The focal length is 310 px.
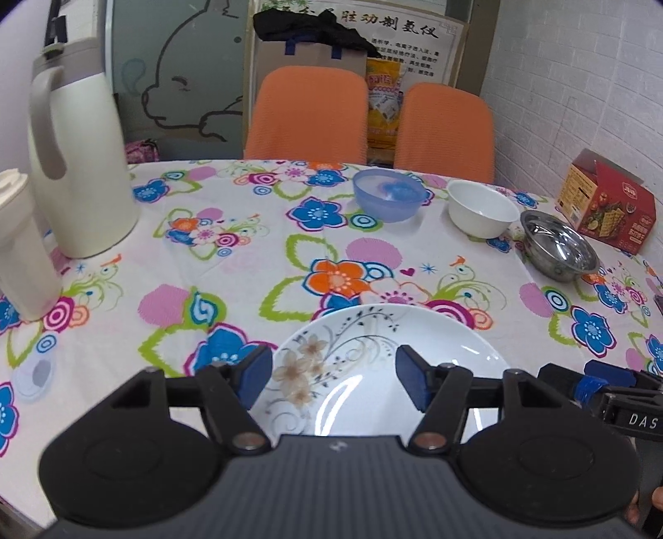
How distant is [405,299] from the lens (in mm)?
300

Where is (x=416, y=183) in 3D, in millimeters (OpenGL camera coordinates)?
(103, 130, -411)

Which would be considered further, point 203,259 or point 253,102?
point 253,102

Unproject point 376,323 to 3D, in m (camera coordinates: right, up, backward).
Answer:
(0.024, -0.034, -0.221)

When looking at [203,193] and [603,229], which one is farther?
[603,229]

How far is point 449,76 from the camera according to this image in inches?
45.78

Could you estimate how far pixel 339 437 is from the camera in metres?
0.06

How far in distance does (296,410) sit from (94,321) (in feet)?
0.71

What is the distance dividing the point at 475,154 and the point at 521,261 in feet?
2.36

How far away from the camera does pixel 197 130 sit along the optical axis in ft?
4.24

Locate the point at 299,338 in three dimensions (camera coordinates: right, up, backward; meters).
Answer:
(-0.028, -0.042, -0.200)

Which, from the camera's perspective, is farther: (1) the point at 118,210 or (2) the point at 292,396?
(1) the point at 118,210

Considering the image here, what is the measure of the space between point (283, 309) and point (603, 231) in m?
0.64

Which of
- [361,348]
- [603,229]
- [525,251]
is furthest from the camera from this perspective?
[603,229]

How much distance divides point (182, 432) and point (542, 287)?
1.353 ft

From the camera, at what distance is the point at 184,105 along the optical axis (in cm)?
119.4

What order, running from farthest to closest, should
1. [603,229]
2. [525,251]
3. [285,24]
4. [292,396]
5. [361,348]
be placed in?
[285,24] > [603,229] > [525,251] > [361,348] > [292,396]

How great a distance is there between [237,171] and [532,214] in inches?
18.69

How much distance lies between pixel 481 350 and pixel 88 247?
41.7 cm

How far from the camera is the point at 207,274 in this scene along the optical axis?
29.0 cm

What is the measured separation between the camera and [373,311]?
0.721ft

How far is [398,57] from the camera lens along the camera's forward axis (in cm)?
109.9

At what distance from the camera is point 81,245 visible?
10.57 inches
